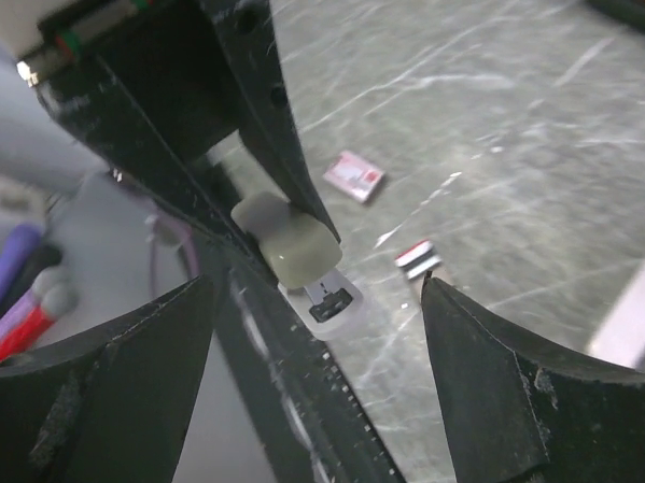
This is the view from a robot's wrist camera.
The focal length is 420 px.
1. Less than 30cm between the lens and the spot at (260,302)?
Nope.
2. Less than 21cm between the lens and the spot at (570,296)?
Nope.
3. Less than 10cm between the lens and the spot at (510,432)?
Yep.
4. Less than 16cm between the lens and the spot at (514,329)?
Yep.
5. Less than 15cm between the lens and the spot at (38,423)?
Yep.
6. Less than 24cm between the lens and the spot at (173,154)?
Yep.
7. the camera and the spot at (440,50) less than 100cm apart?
Yep.
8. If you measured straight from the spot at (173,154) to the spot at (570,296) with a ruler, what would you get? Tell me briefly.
The spot at (570,296) lies at a distance from the spot at (173,154) of about 32.1cm.
